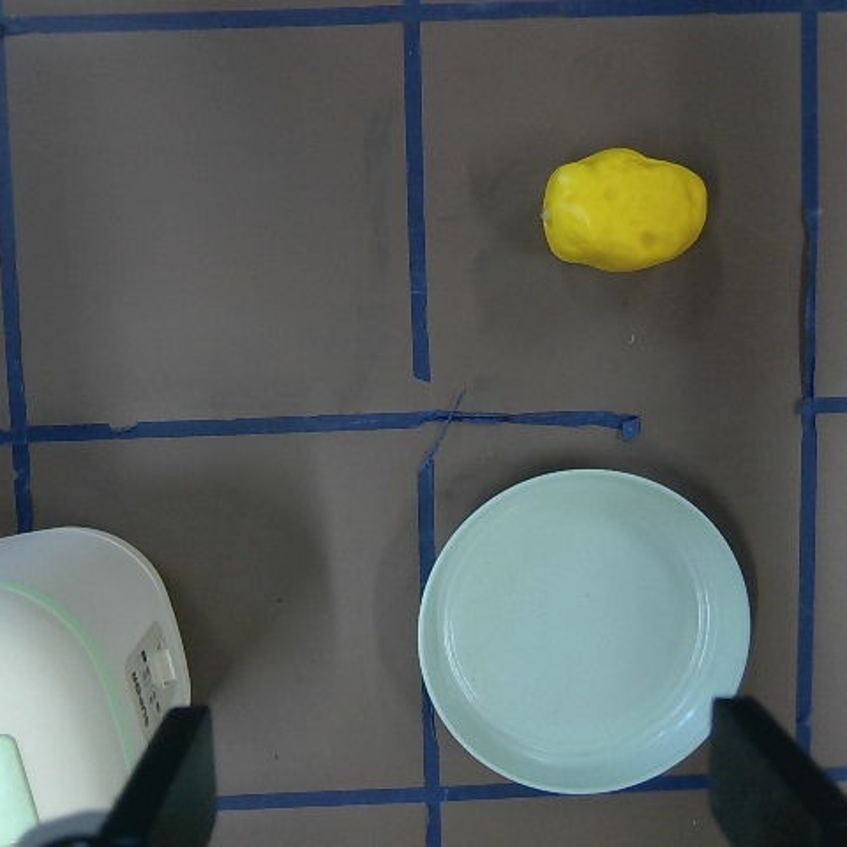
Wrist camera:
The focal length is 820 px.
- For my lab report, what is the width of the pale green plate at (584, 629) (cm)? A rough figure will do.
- Best guess: 20 centimeters.
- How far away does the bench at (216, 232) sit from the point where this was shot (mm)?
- 484 millimeters, roughly.
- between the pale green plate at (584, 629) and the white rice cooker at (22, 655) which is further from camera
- The pale green plate, it's more distant.
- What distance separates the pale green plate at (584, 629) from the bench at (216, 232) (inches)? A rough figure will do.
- About 13 inches apart.
